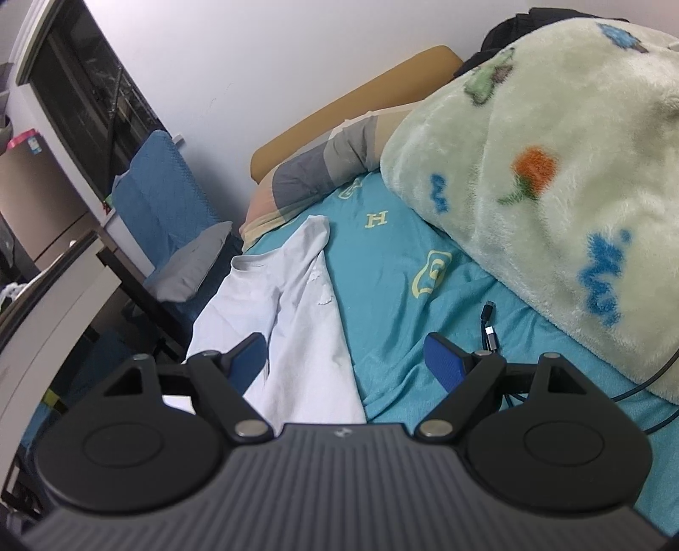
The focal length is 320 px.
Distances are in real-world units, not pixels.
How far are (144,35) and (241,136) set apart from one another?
2.372ft

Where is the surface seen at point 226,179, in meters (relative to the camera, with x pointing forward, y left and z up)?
(1.302, 0.526, 0.384)

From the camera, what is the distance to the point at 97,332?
1129mm

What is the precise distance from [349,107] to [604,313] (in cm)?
96.5

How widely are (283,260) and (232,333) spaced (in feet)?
0.517

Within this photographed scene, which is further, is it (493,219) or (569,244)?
(493,219)

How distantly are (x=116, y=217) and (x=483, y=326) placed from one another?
80.23 inches

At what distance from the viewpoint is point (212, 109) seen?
1106 millimetres

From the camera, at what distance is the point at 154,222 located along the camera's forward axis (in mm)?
1318

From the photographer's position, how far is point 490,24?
0.744m

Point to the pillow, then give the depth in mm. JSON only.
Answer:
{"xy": [306, 178], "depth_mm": 766}

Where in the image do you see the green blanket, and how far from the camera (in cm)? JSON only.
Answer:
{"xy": [552, 170], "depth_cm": 19.6}

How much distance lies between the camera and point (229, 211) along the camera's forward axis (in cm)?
140.6

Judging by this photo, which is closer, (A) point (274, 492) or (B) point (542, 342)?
(A) point (274, 492)

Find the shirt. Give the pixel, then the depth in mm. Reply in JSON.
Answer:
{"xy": [293, 322], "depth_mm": 410}

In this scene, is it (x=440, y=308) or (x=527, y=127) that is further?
(x=440, y=308)

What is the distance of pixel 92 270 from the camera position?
0.714 meters

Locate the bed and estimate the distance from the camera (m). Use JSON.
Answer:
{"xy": [399, 271], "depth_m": 0.410}

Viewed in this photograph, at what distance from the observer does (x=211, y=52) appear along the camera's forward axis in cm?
95.1

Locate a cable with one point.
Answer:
(488,311)

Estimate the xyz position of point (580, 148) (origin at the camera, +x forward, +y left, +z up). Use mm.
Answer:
(172, -171, 85)

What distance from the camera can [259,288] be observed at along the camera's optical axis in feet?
1.879
